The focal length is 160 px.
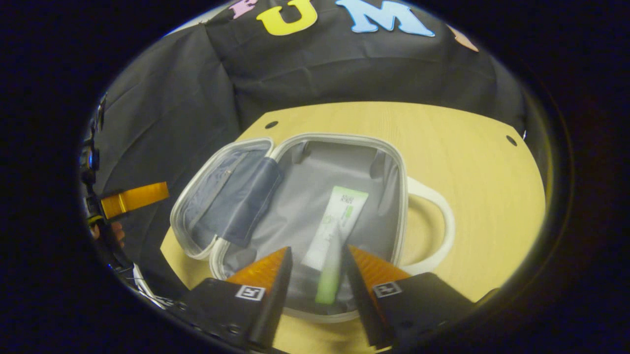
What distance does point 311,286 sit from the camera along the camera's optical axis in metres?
0.159

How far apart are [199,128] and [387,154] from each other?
3.032ft

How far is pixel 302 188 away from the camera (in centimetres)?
26.1

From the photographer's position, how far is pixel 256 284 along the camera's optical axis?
70 mm

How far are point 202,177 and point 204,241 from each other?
184 mm

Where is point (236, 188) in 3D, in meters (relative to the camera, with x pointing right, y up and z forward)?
(-0.146, -0.014, 0.259)

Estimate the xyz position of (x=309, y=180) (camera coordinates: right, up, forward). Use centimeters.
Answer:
(-1.2, 0.1, 26.8)

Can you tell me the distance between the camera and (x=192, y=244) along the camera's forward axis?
206 mm

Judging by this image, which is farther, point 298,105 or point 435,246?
point 298,105

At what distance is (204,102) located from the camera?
0.606 meters

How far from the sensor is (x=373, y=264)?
99mm

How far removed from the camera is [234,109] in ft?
2.572

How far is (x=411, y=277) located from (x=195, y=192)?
16.31 inches

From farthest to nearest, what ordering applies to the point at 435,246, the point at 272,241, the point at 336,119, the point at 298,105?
the point at 298,105
the point at 336,119
the point at 272,241
the point at 435,246

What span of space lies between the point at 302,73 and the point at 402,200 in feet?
2.349

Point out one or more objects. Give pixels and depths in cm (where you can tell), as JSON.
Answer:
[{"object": "carry handle", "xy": [437, 231], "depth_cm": 15.9}, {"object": "counter", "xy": [472, 162]}, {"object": "skin care tube", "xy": [330, 228], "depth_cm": 21.3}]

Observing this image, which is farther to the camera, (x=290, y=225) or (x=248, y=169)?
(x=248, y=169)

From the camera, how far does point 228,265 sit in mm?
158
